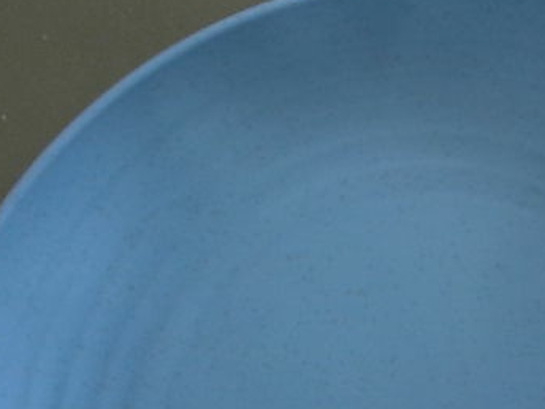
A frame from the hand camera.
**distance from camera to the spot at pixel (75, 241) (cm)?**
Around 17.8 centimetres.

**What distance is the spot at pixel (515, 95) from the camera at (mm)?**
Roughly 173 millimetres from the viewpoint.

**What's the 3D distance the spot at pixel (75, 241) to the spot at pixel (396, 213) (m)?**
About 0.077 metres, straight-line.

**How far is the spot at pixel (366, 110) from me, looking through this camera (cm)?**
The spot at pixel (366, 110) sits about 18.0 centimetres away.

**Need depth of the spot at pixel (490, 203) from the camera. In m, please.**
Approximately 0.177 metres.

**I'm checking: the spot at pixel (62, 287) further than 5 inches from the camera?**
yes

